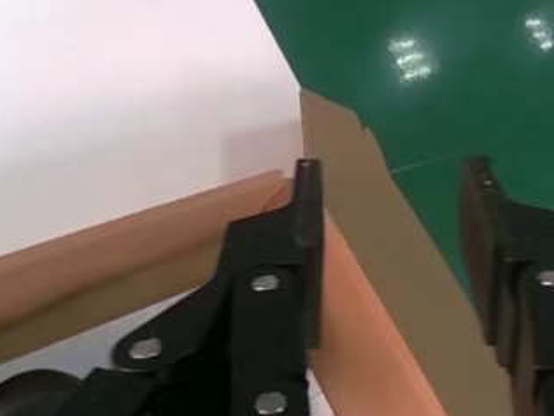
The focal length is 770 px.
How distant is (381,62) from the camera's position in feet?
5.789

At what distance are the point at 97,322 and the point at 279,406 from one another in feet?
0.811

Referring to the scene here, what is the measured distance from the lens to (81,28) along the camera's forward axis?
15.88 inches

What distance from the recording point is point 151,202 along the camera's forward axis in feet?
1.225

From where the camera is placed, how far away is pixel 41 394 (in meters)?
0.267

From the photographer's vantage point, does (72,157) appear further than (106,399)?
Yes

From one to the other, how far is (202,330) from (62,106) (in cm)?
29.4

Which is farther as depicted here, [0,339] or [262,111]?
[262,111]

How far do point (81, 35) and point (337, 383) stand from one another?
21.7 centimetres

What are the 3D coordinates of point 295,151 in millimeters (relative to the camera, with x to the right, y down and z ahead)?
(11, -33, 443)

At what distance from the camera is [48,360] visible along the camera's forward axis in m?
0.306

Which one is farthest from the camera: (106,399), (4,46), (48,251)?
(4,46)

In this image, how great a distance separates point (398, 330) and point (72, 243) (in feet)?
0.471

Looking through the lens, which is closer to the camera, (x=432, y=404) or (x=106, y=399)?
(x=106, y=399)

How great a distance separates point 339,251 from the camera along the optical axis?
0.344m

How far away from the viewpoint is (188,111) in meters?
0.415

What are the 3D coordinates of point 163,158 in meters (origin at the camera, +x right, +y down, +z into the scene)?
(-0.056, -0.025, 0.391)

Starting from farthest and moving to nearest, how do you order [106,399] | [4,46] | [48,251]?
[4,46] > [48,251] > [106,399]

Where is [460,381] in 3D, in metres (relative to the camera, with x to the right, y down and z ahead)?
(0.088, 0.083, 0.362)

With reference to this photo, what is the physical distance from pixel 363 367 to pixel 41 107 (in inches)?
7.56

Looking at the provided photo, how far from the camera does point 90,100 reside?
0.384m

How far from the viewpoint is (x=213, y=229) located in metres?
0.344

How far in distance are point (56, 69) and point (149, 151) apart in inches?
2.36
